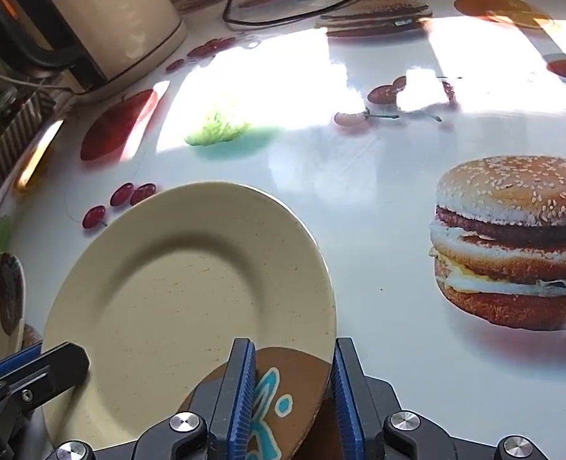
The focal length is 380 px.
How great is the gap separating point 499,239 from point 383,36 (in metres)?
0.175

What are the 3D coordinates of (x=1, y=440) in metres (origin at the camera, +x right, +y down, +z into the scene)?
(-0.090, 0.065, 0.080)

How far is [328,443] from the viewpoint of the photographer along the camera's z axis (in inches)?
4.45

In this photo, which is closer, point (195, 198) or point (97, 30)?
point (195, 198)

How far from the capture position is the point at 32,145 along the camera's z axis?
39.8 cm

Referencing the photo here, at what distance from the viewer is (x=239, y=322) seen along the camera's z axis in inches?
5.46

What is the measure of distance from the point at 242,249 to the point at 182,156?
10.5cm

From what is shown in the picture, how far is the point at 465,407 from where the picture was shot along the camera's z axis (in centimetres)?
10.4

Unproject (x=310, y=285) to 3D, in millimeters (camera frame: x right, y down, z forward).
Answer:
(9, 19, 126)

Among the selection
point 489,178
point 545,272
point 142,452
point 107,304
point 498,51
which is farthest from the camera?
point 498,51

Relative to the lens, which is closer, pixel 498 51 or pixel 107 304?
pixel 107 304

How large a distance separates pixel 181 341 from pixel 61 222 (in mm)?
166

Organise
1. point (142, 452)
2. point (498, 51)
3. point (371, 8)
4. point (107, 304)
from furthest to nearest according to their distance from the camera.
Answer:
point (371, 8) → point (498, 51) → point (107, 304) → point (142, 452)

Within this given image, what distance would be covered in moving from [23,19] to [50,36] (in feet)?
0.112

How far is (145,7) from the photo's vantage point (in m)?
0.304

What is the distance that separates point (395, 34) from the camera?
0.231 metres

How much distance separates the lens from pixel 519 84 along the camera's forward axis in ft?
0.560

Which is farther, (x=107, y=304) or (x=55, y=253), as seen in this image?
(x=55, y=253)

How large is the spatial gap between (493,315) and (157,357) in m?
0.133

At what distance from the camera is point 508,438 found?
0.063 meters

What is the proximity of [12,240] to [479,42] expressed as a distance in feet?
1.282

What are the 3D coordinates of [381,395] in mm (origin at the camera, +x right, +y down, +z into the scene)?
(26, 43, 88)

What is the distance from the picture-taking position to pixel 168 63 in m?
0.327
